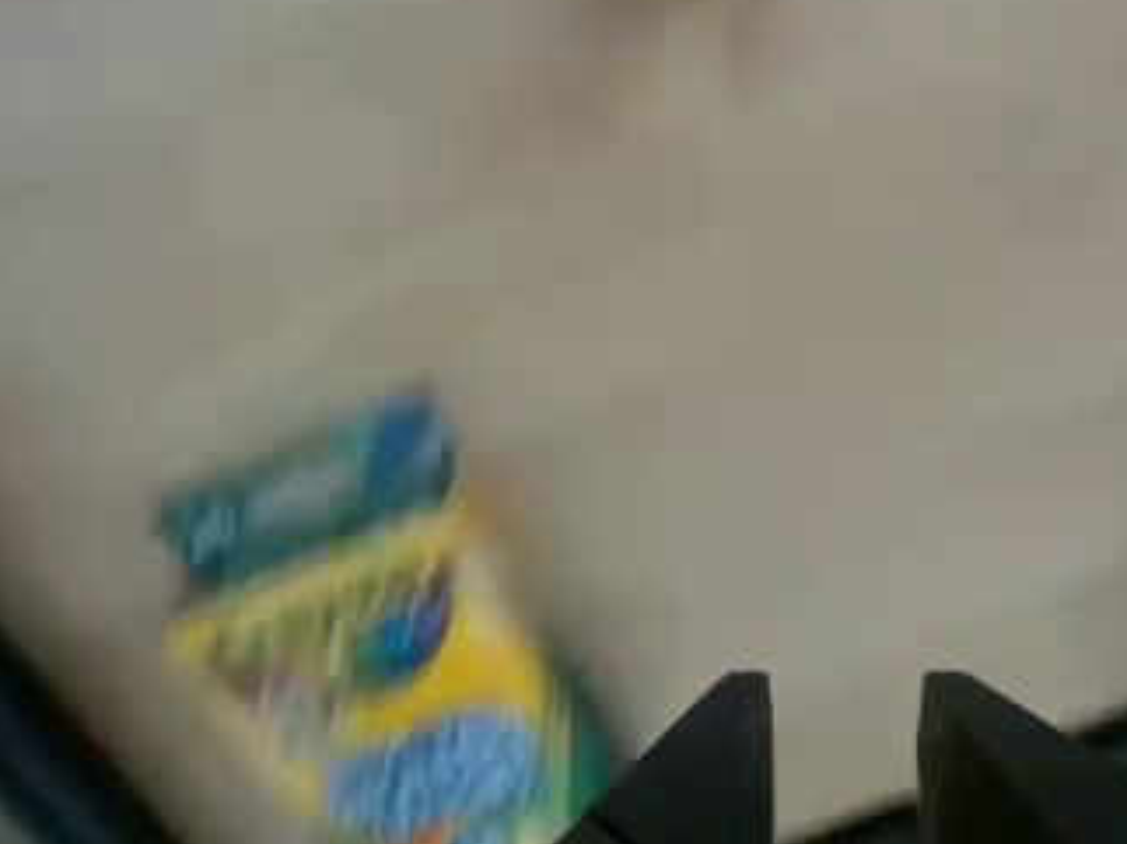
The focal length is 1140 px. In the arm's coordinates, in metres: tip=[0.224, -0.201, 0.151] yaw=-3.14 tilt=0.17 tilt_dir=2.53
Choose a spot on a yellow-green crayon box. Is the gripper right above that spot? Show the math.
Yellow-green crayon box: pixel (355, 681)
Going straight down, the gripper lands at: (680, 317)
Offset right in the image ≈ -0.077 m
Offset up in the image ≈ -0.073 m
Image right, in the arm's axes = (cos(yaw), sin(yaw)) = (cos(-3.14), sin(-3.14)) = (-1.000, -0.002)
Image up, in the arm's axes = (-sin(yaw), cos(yaw)) = (0.002, -1.000)
Move = offset right · image right + offset up · image up = -0.077 · (-1.000, -0.002) + (-0.073) · (0.002, -1.000) = (0.077, 0.073) m
New position = tip + move = (0.224, -0.201) + (0.077, 0.073) = (0.301, -0.128) m
Length of the move = √(0.077² + 0.073²) = 0.106 m
Lined up (within 0.02 m)? 0.106 ≥ 0.02, so no
